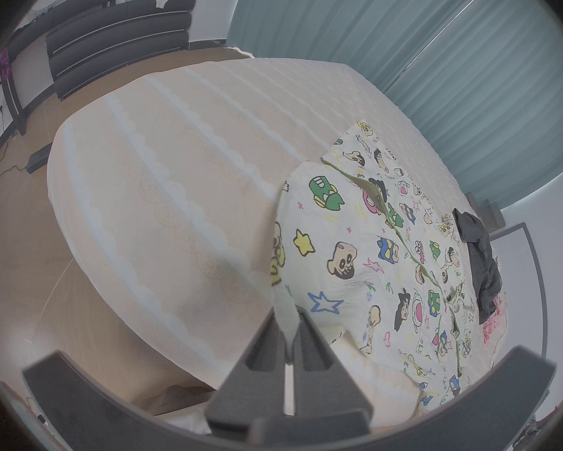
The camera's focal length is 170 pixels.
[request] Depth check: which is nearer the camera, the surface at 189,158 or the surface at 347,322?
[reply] the surface at 347,322
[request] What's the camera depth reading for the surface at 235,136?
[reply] 19.4 cm
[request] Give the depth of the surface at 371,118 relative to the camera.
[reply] 43.3 cm
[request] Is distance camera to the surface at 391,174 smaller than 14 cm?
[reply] no
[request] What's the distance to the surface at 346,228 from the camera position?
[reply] 17.1 cm
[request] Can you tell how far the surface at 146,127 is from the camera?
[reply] 15.1 cm
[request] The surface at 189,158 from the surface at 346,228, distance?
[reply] 18.5 cm
